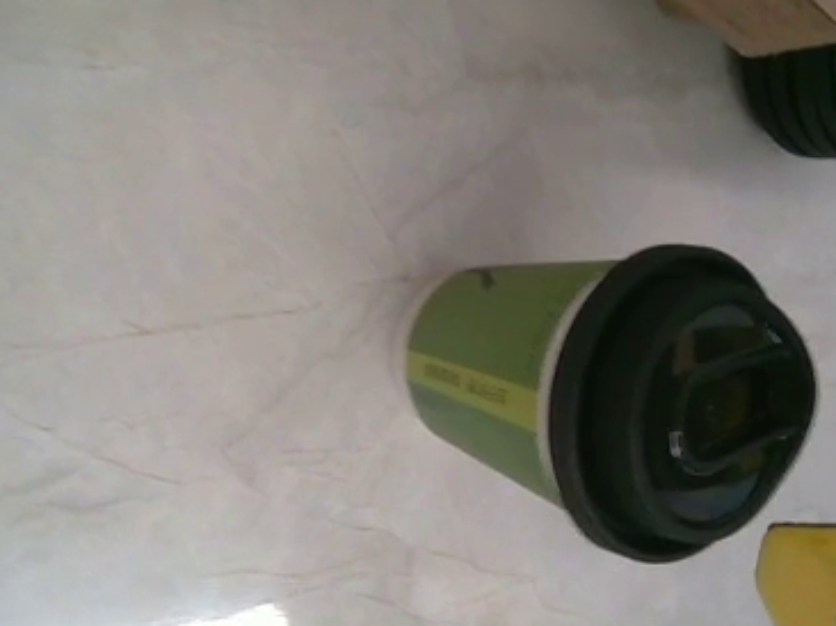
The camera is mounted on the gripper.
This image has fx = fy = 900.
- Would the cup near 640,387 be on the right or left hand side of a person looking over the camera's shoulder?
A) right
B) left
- A
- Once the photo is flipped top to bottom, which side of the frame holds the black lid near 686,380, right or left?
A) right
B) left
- A
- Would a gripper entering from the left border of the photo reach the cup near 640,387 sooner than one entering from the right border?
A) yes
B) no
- B
